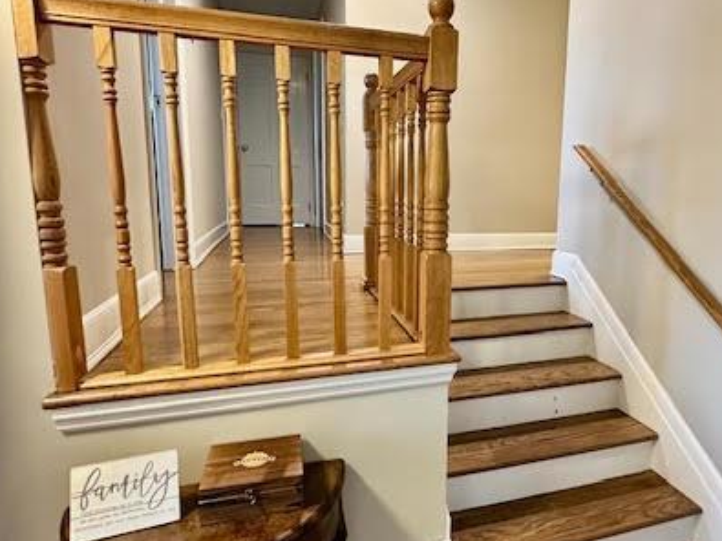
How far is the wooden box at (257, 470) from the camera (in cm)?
108.4
